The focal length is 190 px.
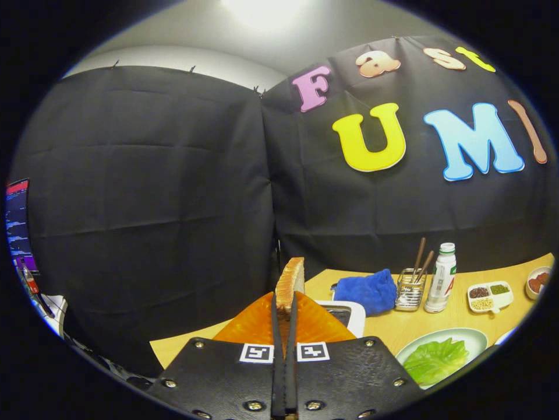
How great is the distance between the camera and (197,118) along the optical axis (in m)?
0.748

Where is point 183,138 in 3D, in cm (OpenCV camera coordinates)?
(-42.0, -35.9, 70.1)

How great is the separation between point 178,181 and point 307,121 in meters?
0.689

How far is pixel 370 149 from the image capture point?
2.142 ft

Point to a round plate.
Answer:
(468, 333)

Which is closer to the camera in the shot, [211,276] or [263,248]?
[211,276]

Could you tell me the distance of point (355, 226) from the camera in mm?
731

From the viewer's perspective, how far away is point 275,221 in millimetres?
1093

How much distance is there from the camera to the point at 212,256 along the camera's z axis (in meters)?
0.773

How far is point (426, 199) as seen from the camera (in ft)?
1.661

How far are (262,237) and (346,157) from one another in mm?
607

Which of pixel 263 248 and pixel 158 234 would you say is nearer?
pixel 158 234

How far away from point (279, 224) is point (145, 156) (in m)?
0.788

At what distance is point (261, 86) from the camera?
115.3 cm

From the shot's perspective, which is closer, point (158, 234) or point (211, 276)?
point (158, 234)

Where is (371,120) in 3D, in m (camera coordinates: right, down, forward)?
(0.366, -0.420, 0.625)

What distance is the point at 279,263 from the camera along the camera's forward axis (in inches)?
42.35

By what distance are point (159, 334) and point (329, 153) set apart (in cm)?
120.1
